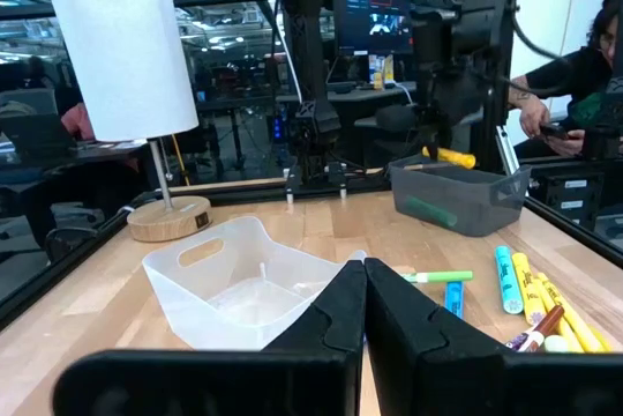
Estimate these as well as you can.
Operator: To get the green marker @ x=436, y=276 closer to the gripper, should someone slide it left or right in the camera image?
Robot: left
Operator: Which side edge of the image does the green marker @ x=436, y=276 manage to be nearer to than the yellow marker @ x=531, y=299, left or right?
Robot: left
